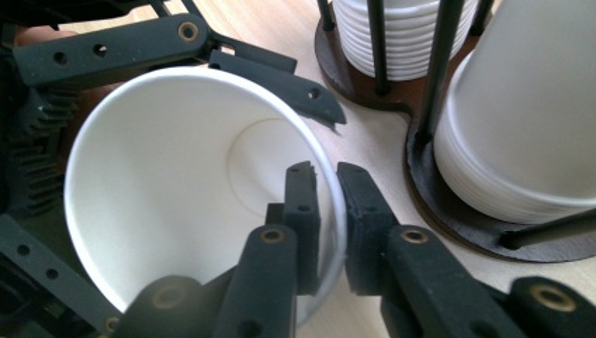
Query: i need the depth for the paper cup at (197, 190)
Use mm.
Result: about 114 mm
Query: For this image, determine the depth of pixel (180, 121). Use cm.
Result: about 8.6 cm
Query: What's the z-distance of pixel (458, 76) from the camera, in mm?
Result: about 122 mm
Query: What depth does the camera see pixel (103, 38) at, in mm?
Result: about 77 mm
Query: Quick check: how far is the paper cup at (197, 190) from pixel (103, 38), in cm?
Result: about 5.7 cm
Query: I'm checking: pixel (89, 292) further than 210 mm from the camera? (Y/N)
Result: N
